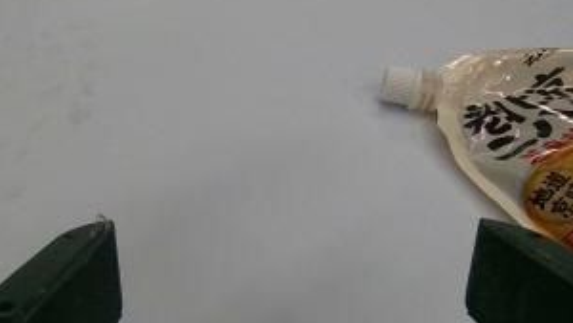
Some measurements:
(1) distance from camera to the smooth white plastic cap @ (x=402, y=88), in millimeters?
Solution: 204 mm or so.
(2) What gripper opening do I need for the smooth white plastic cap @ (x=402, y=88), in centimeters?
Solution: Approximately 1.9 cm.
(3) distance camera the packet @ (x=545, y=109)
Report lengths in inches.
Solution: 7.5 in or so.
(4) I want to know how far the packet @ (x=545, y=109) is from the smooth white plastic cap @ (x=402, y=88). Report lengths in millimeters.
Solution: It comes to 64 mm.
